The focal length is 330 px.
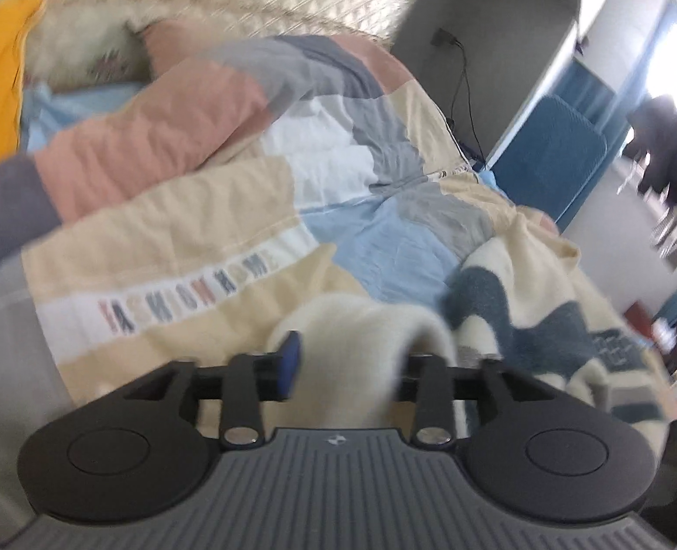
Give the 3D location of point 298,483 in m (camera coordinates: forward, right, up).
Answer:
(0.048, -0.007, -0.036)

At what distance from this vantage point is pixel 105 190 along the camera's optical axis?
18.1 cm

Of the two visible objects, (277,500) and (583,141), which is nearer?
(277,500)

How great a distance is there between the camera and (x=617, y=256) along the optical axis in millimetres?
1599

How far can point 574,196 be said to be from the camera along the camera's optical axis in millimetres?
1015

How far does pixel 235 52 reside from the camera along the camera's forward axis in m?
0.29

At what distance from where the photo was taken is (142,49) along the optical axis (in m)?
0.35

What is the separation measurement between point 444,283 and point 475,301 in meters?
0.05

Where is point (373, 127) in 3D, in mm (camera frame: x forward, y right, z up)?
(449, 52, 217)

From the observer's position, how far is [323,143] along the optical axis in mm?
354

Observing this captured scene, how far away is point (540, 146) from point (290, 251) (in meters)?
1.23

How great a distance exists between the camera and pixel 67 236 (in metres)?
0.13

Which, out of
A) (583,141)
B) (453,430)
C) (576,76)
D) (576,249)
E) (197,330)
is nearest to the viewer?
(453,430)

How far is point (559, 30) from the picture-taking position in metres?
0.76

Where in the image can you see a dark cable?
(464,72)

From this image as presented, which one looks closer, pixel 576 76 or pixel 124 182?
pixel 124 182

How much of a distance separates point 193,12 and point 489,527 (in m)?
0.64

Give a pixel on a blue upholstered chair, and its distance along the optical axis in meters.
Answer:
(553, 151), 1.009 meters

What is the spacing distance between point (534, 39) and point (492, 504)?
1423 mm
